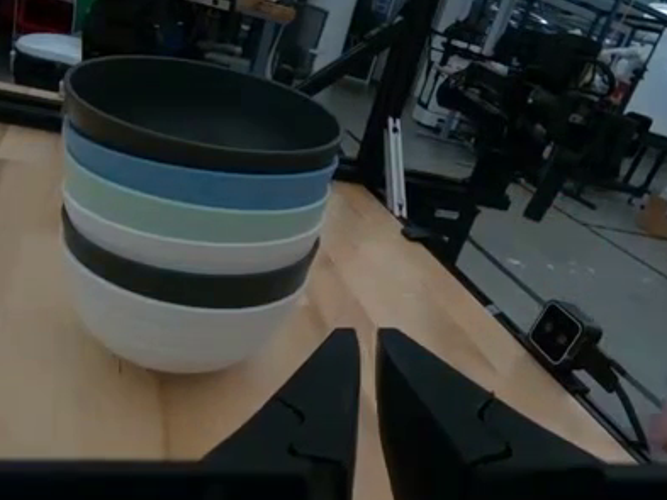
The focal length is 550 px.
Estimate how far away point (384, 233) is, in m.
0.694
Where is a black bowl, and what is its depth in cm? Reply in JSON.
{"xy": [180, 112], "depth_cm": 35.4}
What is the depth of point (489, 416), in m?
0.069
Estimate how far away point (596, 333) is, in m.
0.469
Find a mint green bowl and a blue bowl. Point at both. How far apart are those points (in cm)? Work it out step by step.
Mint green bowl: pixel (158, 216), depth ≈ 25.7 cm
Blue bowl: pixel (211, 188), depth ≈ 25.1 cm
Offset in the image plane ≈ 2.8 cm
Depth offset = 25.7 − 25.1 = 0.6 cm
Distance = √(offset in the image plane² + depth offset²) = √(2.8² + 0.6²) = 2.9 cm
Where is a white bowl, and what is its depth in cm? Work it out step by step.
Pixel: (177, 339)
Edge pixels: (73, 302), (270, 335)
Size in the image = √((270 − 73)² + (335 − 302)²) = 200 px
Physical size ≈ 11.0 cm
Distance from the camera = focal length × physical size ÷ size in the image = 550 × 11.0 ÷ 200 = 30.2 cm
